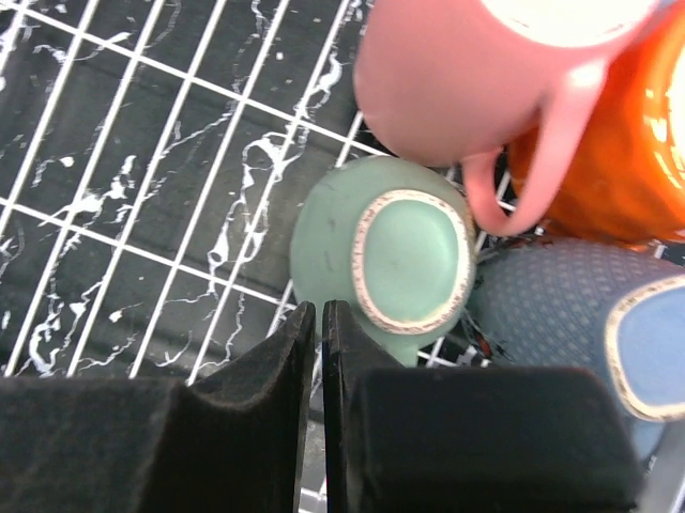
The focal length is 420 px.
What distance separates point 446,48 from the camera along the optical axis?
4.58 inches

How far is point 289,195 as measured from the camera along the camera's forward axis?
0.798 ft

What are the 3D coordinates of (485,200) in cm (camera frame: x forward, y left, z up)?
(18.5, -6.3, 2.6)

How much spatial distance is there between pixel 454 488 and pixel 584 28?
11.4cm

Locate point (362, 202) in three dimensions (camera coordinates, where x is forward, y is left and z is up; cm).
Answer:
(14.9, -0.7, 2.0)

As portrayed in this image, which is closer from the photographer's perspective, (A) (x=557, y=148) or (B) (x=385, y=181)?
(A) (x=557, y=148)

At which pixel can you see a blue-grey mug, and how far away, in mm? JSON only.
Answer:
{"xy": [567, 299], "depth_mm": 140}

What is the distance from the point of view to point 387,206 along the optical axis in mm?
140

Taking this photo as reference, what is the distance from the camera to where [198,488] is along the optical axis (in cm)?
4.3

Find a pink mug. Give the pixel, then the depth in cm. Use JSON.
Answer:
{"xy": [471, 75], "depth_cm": 11.9}

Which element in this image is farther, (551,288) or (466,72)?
(551,288)

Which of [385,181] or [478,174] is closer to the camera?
[385,181]

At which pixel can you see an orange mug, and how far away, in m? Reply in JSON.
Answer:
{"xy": [626, 150], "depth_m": 0.132}

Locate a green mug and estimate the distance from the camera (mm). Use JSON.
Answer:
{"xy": [396, 267], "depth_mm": 139}

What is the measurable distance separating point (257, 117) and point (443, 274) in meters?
0.155

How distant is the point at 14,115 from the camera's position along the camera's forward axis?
0.228 meters

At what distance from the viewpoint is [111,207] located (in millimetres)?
235

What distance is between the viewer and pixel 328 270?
0.511ft

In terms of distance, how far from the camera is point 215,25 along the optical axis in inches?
9.22

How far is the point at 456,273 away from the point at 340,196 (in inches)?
2.09

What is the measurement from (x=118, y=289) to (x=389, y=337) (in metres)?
0.170
